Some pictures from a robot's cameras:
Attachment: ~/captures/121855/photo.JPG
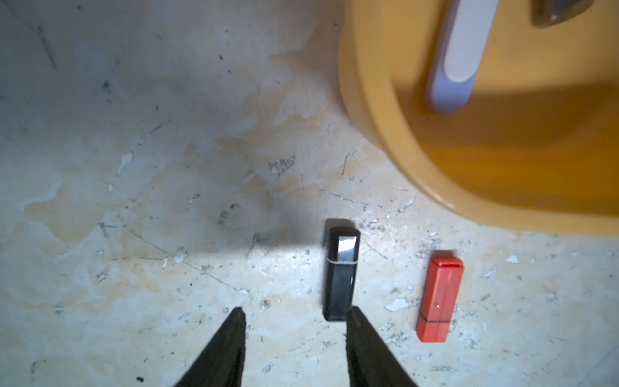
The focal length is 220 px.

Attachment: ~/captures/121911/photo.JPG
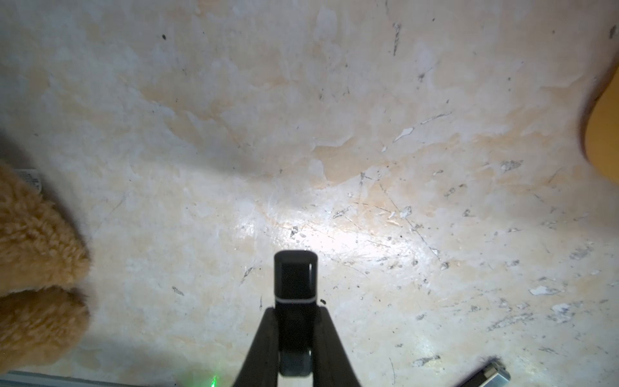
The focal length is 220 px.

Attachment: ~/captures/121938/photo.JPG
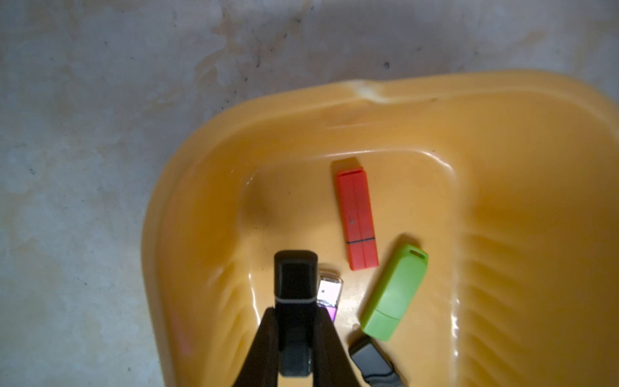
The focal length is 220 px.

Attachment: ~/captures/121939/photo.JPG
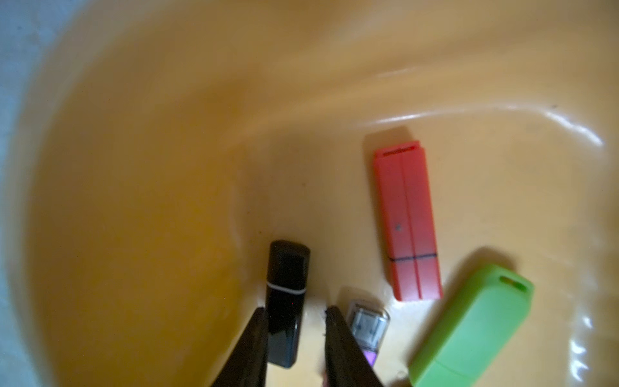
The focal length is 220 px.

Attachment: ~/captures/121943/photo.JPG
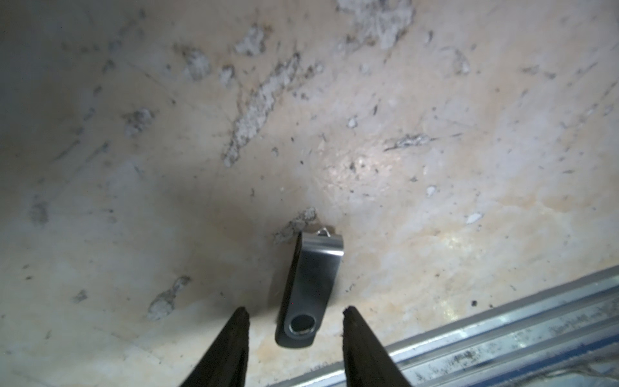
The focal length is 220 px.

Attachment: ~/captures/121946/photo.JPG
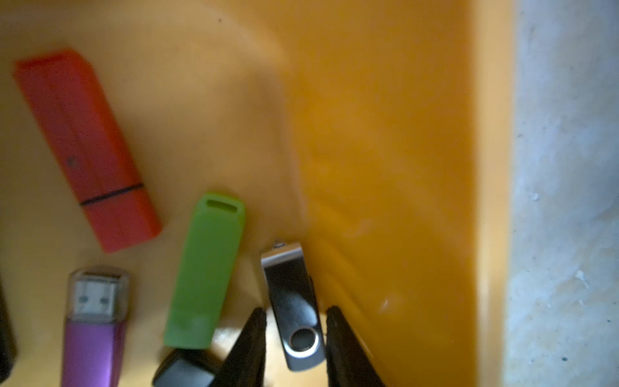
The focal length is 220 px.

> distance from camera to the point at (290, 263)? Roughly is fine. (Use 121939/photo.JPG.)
That's 91mm.
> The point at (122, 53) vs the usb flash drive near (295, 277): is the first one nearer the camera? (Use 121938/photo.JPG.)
No.
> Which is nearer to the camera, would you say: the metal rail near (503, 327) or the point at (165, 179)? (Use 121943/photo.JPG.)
The point at (165, 179), I think.
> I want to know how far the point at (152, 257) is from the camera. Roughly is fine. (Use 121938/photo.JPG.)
The depth is 74mm.
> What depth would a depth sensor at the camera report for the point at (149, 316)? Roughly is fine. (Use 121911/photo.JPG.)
About 197mm.
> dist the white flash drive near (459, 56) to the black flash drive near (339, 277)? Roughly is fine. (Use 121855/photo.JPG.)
It comes to 118mm.
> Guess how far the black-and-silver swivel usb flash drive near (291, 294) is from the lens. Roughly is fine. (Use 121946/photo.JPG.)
88mm or so.
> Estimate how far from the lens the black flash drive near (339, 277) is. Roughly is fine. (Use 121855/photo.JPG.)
The black flash drive near (339, 277) sits about 125mm away.
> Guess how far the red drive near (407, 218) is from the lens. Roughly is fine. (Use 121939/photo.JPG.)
Around 80mm.
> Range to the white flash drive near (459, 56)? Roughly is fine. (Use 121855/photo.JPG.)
That's 97mm.
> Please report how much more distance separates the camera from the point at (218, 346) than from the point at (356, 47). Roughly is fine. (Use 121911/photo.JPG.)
The point at (218, 346) is 69mm farther back.
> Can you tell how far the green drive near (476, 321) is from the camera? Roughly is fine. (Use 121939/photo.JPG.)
I'd estimate 81mm.
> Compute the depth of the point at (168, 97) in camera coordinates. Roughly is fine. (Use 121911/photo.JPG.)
Estimated at 147mm.
